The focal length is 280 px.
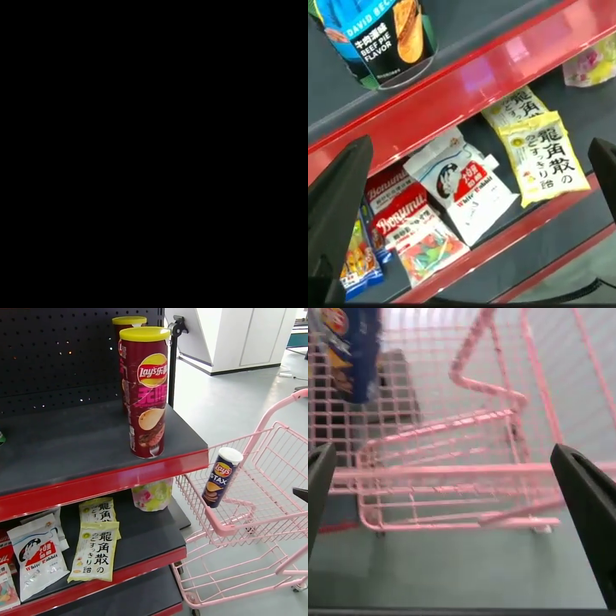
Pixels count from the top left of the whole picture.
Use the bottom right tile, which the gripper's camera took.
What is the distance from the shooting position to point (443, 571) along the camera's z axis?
3.125 feet

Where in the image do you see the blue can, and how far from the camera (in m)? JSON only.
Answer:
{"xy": [353, 351], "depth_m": 0.299}

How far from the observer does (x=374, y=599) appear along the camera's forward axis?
2.917 feet

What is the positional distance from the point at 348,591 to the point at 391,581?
0.144m

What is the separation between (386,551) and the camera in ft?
3.056

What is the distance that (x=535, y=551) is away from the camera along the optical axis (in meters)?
1.028

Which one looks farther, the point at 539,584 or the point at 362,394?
the point at 539,584

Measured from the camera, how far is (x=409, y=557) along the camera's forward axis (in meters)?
0.942

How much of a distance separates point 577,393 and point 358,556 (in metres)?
1.093

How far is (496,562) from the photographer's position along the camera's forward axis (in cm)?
99.3

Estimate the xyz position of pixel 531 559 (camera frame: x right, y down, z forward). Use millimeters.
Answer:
(236, 338, 1019)

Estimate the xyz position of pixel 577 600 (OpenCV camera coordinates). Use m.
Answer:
(0.381, 0.466, 1.008)

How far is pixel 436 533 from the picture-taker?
980 millimetres

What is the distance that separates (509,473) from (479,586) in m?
0.799

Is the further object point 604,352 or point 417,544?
point 604,352

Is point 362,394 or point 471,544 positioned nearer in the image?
point 362,394

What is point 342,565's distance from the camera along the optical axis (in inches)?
35.15

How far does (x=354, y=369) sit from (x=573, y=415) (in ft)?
3.533
